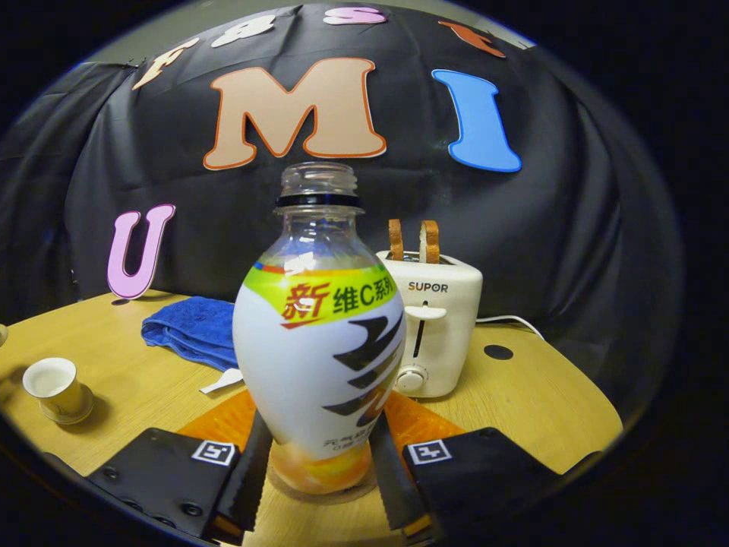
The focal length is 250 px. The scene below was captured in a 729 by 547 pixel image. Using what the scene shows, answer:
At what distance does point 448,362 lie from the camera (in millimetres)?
233

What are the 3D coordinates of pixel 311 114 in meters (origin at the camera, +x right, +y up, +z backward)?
(-0.087, 0.362, -0.385)

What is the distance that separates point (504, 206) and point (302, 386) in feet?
1.624

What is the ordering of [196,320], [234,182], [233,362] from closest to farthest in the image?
[233,362]
[196,320]
[234,182]

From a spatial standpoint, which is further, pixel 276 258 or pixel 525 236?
pixel 525 236

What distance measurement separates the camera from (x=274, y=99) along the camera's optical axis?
37.1 centimetres

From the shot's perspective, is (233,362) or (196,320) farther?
(196,320)

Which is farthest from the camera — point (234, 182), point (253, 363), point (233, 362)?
point (234, 182)

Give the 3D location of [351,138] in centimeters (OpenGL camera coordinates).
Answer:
(-1.2, 29.1, -40.3)

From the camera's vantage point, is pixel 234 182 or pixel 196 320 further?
pixel 234 182

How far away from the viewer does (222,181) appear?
0.423 meters

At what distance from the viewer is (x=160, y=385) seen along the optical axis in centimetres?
19.1

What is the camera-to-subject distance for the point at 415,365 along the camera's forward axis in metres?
0.236

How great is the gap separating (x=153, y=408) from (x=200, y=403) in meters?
0.060

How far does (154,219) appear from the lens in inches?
17.29

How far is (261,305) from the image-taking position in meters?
0.061

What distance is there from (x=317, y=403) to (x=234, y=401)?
2.64 inches

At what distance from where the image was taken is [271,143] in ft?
1.324

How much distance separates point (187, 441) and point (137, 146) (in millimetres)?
847

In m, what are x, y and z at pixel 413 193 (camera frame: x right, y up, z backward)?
(0.096, 0.169, -0.433)

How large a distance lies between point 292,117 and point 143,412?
1.957 feet

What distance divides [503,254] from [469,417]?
1.143 ft

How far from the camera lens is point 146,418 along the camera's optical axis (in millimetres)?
131
